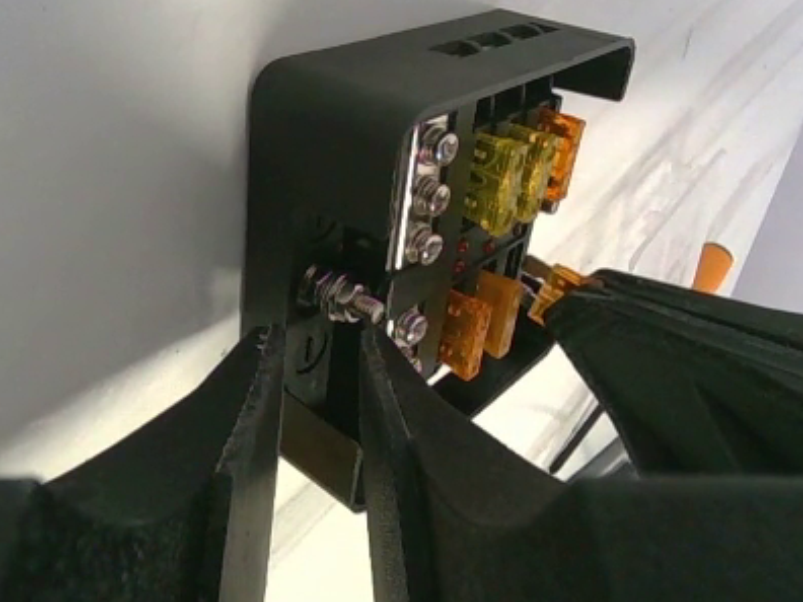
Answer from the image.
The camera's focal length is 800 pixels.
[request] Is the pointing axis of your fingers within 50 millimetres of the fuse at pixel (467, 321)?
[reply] Yes.
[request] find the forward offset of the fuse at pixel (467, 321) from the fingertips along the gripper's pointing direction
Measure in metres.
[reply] 0.008
